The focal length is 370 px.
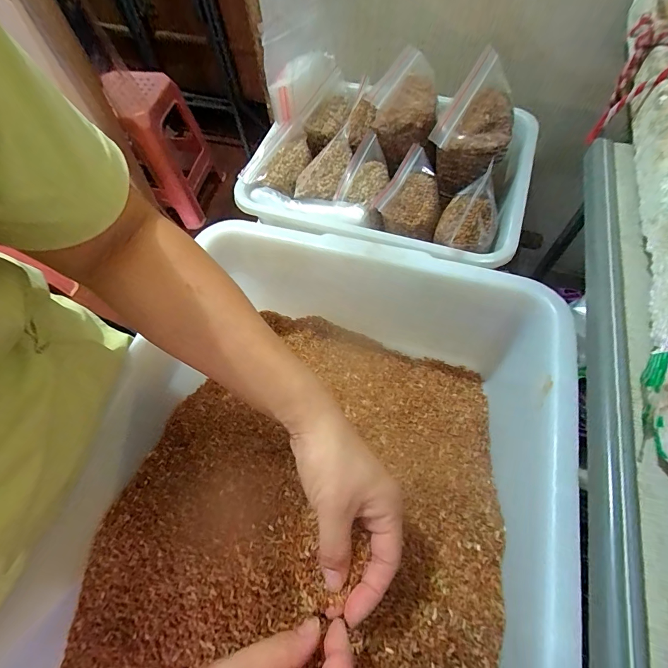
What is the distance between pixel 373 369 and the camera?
0.48 metres

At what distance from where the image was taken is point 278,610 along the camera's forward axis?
24.5cm

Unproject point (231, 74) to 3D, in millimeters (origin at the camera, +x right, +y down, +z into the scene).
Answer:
(-411, -1038, 1468)

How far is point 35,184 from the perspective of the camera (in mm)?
193

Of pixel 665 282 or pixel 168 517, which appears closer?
pixel 665 282

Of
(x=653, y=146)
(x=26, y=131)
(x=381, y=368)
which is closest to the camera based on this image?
(x=26, y=131)

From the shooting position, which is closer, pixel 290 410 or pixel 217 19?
pixel 290 410

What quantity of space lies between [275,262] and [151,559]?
0.33 m

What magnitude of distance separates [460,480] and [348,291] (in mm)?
252

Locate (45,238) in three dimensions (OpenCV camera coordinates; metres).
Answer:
(-0.170, -0.056, 0.216)

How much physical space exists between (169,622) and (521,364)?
443 mm

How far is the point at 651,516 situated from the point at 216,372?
0.28m

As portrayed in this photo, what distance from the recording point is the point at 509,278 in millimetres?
386

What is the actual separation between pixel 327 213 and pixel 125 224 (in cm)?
28.5

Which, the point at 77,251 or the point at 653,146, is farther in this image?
the point at 653,146

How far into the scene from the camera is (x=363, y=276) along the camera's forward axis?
0.44 metres

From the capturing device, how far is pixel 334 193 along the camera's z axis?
1.699 ft

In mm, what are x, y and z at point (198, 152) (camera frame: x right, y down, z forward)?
(-534, -716, 1446)

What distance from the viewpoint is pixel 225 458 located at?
0.36 metres

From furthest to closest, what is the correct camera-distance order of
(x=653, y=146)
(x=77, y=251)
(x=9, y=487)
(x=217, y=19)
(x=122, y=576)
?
(x=217, y=19) > (x=122, y=576) > (x=653, y=146) > (x=77, y=251) > (x=9, y=487)

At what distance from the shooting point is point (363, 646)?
0.819ft

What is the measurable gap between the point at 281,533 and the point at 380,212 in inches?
15.52

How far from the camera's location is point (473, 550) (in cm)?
33.6
